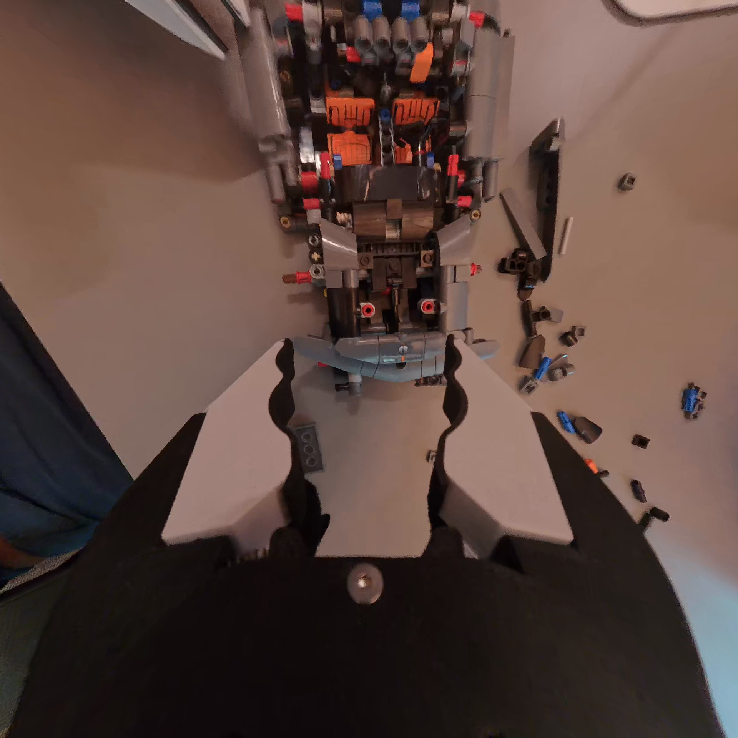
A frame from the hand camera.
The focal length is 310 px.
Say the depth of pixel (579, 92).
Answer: About 7.8 in from the camera.
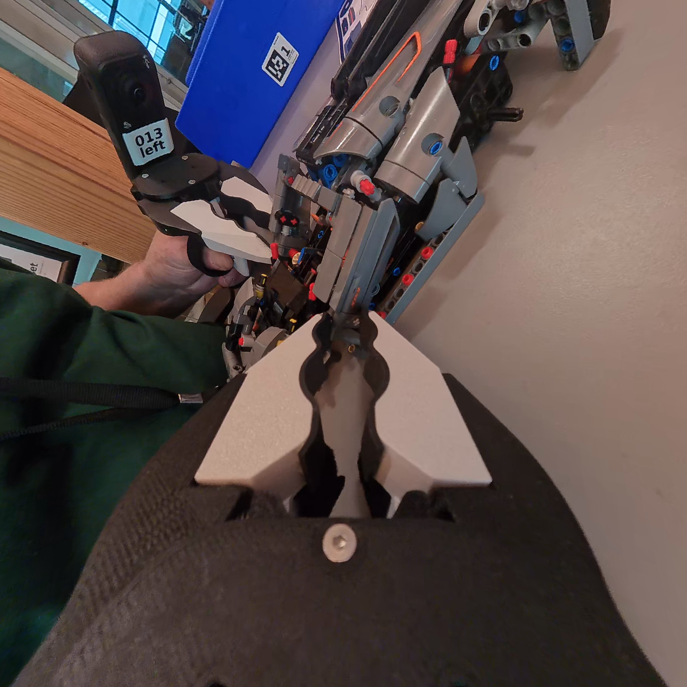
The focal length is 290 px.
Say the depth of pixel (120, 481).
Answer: About 8.7 in from the camera.
